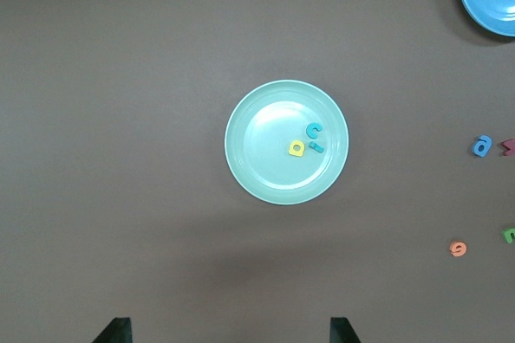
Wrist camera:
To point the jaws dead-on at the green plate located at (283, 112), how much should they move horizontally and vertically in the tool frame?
Roughly 5.9cm to the right and 16.7cm up.

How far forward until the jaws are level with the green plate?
39.6cm.

